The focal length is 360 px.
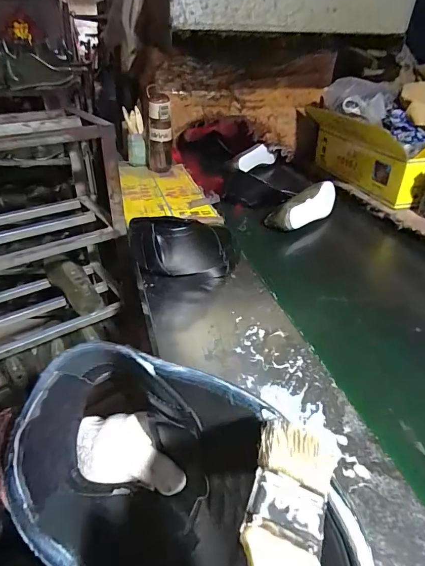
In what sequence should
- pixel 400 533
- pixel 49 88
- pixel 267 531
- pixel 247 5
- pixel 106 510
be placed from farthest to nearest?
pixel 49 88, pixel 247 5, pixel 400 533, pixel 106 510, pixel 267 531

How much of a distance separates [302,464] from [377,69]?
6.091 feet

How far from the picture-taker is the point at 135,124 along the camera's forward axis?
3.524 feet

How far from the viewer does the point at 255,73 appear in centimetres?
106.0

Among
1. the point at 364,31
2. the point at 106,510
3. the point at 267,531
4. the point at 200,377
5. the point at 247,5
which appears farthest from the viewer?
the point at 364,31

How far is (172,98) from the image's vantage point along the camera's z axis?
1042mm

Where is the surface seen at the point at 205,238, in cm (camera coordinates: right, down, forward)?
(-1.5, -7.7, 61.5)

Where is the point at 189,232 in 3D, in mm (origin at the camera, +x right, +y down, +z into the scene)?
(-40, -85, 597)

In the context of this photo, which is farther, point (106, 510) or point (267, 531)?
point (106, 510)

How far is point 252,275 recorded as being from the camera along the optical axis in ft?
2.24

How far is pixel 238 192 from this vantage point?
97.3 cm

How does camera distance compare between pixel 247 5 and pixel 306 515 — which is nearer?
pixel 306 515

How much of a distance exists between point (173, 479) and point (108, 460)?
0.219 ft

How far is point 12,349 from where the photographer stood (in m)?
0.76

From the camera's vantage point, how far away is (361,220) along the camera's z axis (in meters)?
1.00

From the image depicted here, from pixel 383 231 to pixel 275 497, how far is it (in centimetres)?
89.2

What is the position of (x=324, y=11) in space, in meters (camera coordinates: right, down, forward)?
(0.256, -0.629, 0.819)

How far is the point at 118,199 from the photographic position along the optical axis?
0.73 meters

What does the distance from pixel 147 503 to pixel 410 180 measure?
0.94 meters

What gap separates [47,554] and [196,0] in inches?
36.34

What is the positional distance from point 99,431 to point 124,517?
7.5cm

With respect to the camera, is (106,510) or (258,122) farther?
(258,122)

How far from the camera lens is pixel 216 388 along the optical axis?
9.45 inches
